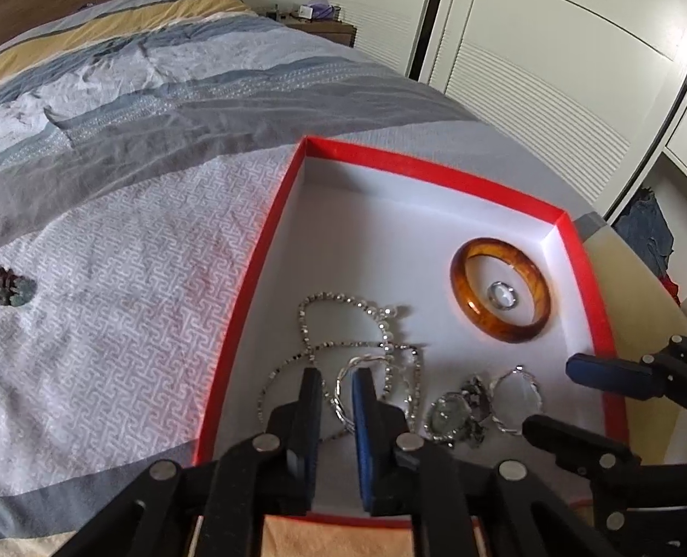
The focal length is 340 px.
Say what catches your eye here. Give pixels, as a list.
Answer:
- silver hoop [340, 379]

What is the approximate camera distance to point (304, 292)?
0.583 feet

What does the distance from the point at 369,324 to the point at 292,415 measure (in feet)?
0.298

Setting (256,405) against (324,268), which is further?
(324,268)

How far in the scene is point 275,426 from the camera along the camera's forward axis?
84 millimetres

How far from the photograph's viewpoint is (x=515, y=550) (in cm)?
4.1

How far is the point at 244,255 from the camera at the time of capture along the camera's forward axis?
18.4 centimetres

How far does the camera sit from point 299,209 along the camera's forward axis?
207 millimetres

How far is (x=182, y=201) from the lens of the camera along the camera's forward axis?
7.99 inches

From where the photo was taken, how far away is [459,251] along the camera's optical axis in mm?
203

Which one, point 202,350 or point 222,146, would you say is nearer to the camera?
point 202,350

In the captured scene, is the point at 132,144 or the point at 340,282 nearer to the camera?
the point at 340,282

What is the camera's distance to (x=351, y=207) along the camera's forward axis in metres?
0.220

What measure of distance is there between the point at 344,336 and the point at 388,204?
0.351ft

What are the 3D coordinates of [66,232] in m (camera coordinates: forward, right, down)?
(0.171, -0.189, -0.034)

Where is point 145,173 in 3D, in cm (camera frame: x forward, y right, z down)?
(21.5, -14.9, -8.1)

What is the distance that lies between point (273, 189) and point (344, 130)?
11.6cm

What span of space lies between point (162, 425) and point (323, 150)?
18.4 cm
